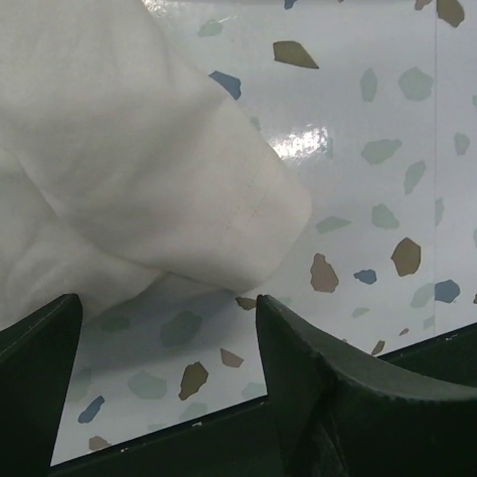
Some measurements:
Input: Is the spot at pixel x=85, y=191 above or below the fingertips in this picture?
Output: above
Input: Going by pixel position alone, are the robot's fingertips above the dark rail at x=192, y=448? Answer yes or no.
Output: yes
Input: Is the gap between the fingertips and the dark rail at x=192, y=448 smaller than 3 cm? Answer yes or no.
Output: no
